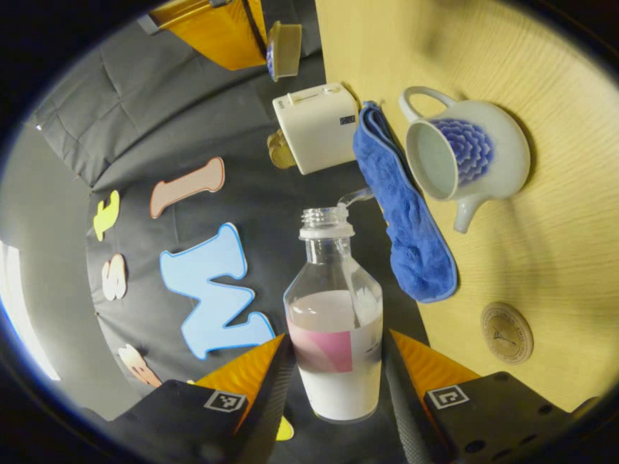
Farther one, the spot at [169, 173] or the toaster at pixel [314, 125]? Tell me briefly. Farther: the spot at [169, 173]
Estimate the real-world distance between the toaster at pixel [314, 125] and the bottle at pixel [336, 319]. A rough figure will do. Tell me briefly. Around 40 centimeters.
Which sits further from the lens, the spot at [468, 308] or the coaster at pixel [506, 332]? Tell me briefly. It would be the spot at [468, 308].
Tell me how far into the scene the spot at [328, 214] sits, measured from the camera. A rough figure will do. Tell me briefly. About 12 centimeters from the camera.
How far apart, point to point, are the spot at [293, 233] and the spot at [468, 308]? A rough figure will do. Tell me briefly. Roughly 41 centimeters in a straight line.
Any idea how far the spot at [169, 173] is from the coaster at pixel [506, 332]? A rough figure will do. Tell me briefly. Close to 96 centimeters.
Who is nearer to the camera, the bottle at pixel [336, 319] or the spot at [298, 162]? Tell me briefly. It's the bottle at pixel [336, 319].
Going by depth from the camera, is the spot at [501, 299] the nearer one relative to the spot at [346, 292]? Nope.
